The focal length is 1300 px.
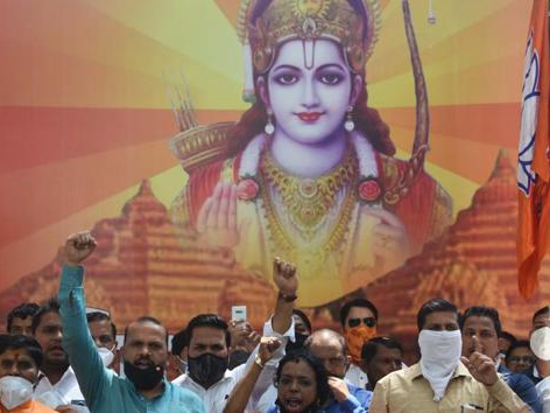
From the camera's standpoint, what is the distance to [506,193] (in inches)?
388

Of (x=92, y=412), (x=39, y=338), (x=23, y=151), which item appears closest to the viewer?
(x=92, y=412)

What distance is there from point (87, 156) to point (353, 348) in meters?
2.96

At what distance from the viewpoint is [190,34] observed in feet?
31.8

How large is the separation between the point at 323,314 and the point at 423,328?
3.68m

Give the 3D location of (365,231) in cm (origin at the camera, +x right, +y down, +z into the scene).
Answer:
(68, 19, 983)

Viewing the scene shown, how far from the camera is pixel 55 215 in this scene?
30.9 ft

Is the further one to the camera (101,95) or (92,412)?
(101,95)

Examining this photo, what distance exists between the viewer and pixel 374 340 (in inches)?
277

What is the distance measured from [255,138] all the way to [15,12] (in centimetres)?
200

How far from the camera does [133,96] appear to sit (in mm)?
9598

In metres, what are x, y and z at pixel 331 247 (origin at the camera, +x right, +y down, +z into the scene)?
(0.42, 0.31, 9.79)

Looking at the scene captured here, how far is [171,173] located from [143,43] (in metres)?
0.98

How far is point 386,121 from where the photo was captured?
9894 millimetres

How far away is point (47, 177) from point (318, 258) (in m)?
2.10

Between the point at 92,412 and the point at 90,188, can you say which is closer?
the point at 92,412

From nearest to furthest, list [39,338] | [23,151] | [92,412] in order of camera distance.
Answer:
[92,412] → [39,338] → [23,151]

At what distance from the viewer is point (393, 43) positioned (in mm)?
9879

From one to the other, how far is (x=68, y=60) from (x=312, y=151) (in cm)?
196

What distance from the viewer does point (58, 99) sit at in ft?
31.2

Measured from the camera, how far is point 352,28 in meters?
9.91

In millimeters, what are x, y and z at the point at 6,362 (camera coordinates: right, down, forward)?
(-1172, 679, 5662)
